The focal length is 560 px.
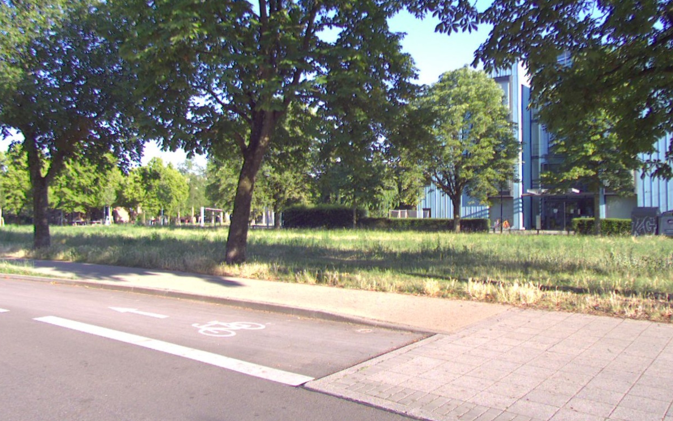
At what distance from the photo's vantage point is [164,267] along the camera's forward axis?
44.4 ft

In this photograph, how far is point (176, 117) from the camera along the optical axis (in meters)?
12.6

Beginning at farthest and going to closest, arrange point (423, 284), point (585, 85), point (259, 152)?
point (259, 152) → point (585, 85) → point (423, 284)

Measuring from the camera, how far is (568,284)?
9.35 m

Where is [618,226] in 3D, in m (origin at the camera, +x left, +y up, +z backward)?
(-17.84, -0.92, -35.96)

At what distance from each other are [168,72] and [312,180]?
3790 centimetres

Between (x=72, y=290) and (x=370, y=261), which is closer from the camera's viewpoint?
(x=72, y=290)

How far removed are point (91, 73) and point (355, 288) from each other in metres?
13.8

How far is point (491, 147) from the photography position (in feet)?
108

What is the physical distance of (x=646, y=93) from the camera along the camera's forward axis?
11919mm

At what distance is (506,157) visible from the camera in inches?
1298

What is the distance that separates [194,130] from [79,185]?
2309 inches

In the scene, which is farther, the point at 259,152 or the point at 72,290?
the point at 259,152

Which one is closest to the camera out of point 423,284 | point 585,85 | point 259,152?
point 423,284

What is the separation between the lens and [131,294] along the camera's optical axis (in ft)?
33.5

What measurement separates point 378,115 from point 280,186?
30.9m

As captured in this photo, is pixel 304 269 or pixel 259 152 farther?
pixel 259 152

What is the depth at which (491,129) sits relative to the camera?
115 feet

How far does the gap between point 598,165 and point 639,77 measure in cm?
2233

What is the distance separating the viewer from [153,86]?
11926mm

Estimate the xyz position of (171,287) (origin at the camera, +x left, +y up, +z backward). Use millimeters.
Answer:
(3011, -1356, -10287)

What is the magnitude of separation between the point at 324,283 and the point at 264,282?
1.22 metres

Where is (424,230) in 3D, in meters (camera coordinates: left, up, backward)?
(-6.32, -1.37, -40.52)
